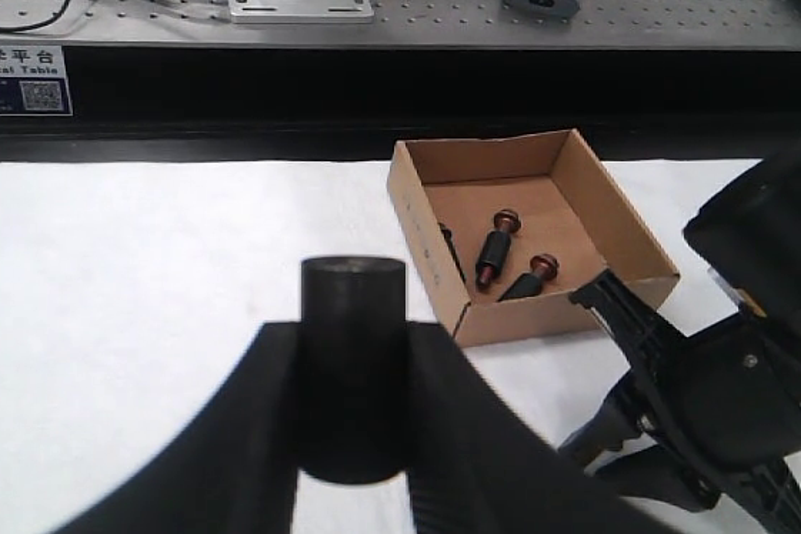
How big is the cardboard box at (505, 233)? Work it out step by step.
Real size ≈ 15.7 cm
Opposite edges: (409, 247), (638, 216)
Size in pixels = √((638 − 409)² + (247 − 216)²) = 231 px
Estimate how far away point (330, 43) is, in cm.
58.6
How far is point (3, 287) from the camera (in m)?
0.441
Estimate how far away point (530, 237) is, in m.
0.522
